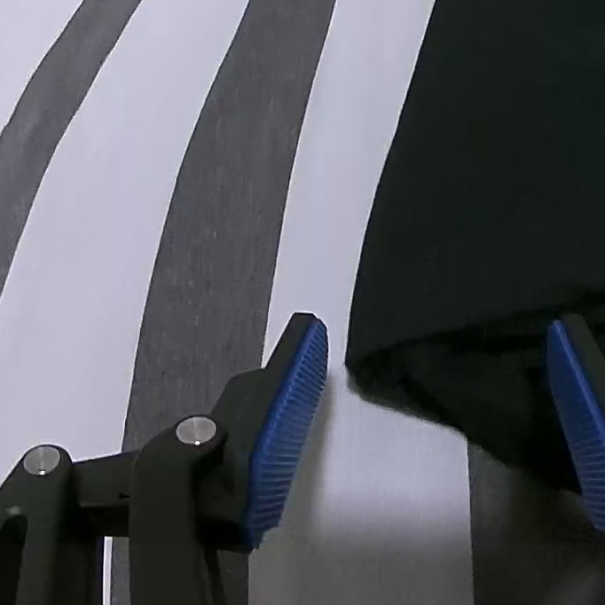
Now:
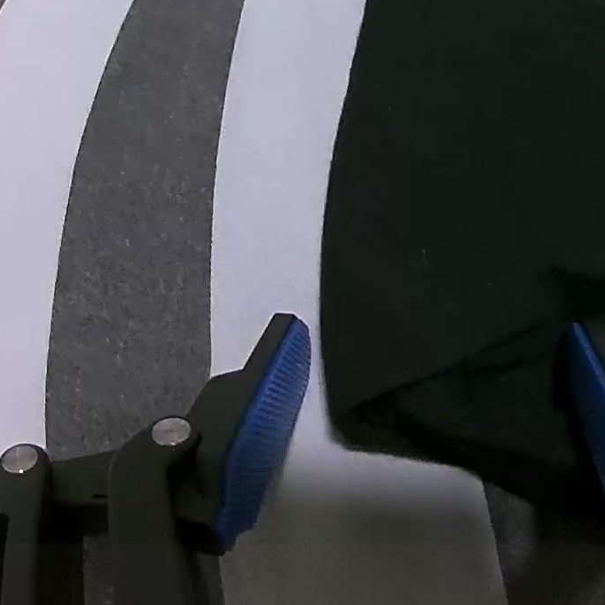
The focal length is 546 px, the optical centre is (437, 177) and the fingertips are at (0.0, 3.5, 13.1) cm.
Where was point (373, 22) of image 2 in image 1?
[418, 78]
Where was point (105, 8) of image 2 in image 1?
[203, 50]
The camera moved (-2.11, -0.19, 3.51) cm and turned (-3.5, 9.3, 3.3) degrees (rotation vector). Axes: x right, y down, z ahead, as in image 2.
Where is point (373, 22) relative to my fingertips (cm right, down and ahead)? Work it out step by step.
Same point in image 1: (418, 78)
Lens distortion: small
Without the rotation = (418, 78) rotated by (3.5, -9.3, -3.3) degrees = (320, 45)
Disparity in x = 320 - 373 = -53 px
Pixels from centre = 320 - 437 = -117 px
Depth = (focal length * move right - pixels from centre * move ahead) / disparity = (546 * (-2.11) - (-117) * 3.51) / (-53) = (-1152.06 - (-410.67)) / (-53) = -741.39 / (-53) = 14.0 cm
Right of the camera ~ -1.7 cm
Down from the camera ~ -4.1 cm
From the fingertips = (right, down, depth) - fingertips = (-1.7, -4.1, 14.0) - (0.0, 3.5, 13.1) = (-1.7, -7.6, 0.9) cm
Would closing now pinch that exact spot? no
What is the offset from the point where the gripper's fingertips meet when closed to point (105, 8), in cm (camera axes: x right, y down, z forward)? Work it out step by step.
Same point in image 1: (203, 50)
Lens distortion: too large to triangulate
Depth ~ 15.2 cm
Right of the camera ~ -11.2 cm
Down from the camera ~ -5.7 cm
From the fingertips = (right, down, depth) - fingertips = (-11.2, -5.7, 15.2) - (0.0, 3.5, 13.1) = (-11.2, -9.2, 2.1) cm
Would closing now pinch that exact spot? no
